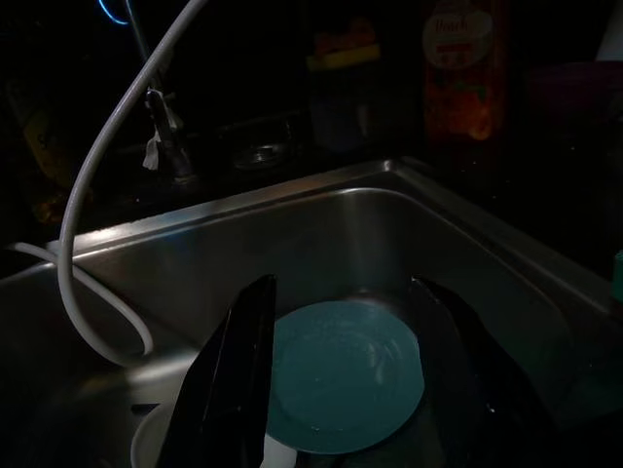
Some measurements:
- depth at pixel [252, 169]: 51 centimeters
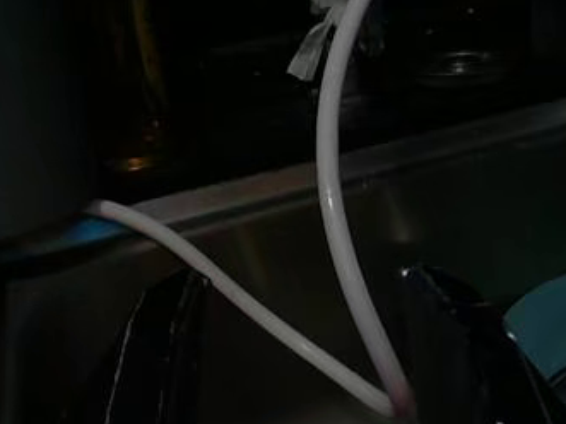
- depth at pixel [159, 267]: 42 centimeters
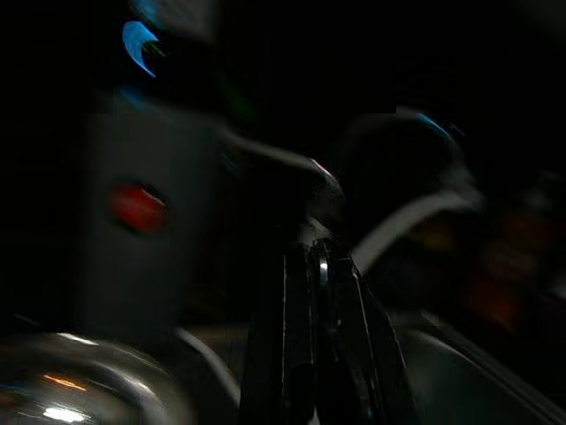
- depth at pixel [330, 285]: 8 centimeters
